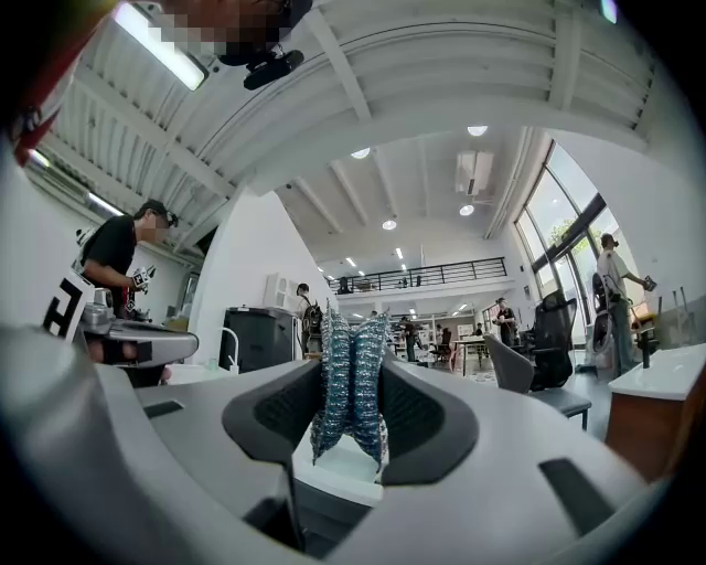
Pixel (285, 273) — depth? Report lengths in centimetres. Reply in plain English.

Pixel (285, 273) sits 303.0cm from the camera.

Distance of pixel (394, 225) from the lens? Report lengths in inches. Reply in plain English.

The distance between the lens and pixel (394, 225) is 205.4in.

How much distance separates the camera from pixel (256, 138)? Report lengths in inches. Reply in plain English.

Pixel (256, 138) is at a depth of 48.2in.

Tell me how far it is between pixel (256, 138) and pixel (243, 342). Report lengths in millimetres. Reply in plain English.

As the crow flies, pixel (256, 138) to pixel (243, 342) is 1929mm.

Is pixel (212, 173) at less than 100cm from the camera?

No

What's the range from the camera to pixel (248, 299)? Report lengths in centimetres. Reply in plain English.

Pixel (248, 299) has a depth from the camera of 220.8cm.

